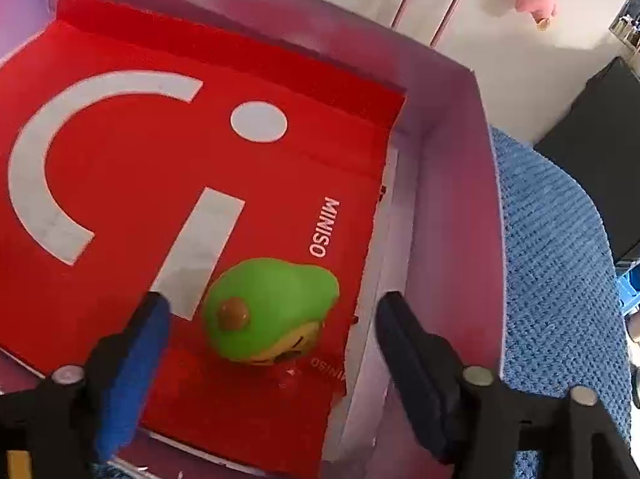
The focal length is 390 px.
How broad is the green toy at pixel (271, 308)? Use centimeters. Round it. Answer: 4
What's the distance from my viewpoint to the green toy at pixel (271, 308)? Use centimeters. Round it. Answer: 11
